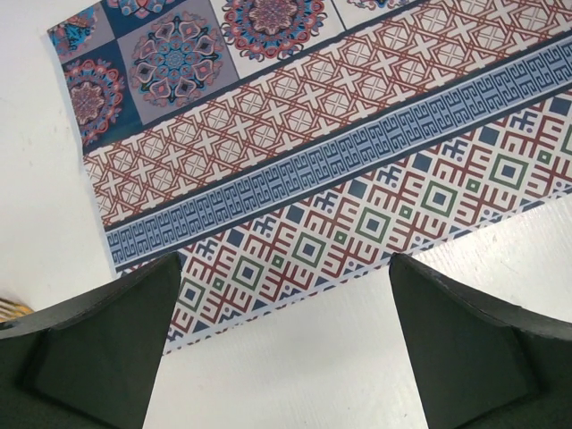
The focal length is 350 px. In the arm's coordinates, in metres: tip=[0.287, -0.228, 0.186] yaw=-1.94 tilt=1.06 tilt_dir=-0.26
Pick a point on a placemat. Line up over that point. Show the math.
Placemat: at (313, 179)
Going straight down, the gripper lands at: (324, 268)
Gap right in the image ≈ -0.010 m
Gap up in the image ≈ 0.083 m
Image right, in the arm's axes = (cos(yaw), sin(yaw)) = (cos(-1.94), sin(-1.94)) = (-0.361, -0.933)
Image up, in the arm's axes = (-sin(yaw), cos(yaw)) = (0.933, -0.361)
Move = gap right × image right + gap up × image up = -0.010 × (-0.361, -0.933) + 0.083 × (0.933, -0.361) = (0.081, -0.021) m
Target = tip + move = (0.287, -0.228) + (0.081, -0.021) = (0.368, -0.249) m
Length of the move = √(0.081² + (-0.021)²) = 0.084 m
Lined up before the move (within 0.02 m)? 0.084 ≥ 0.02, so no
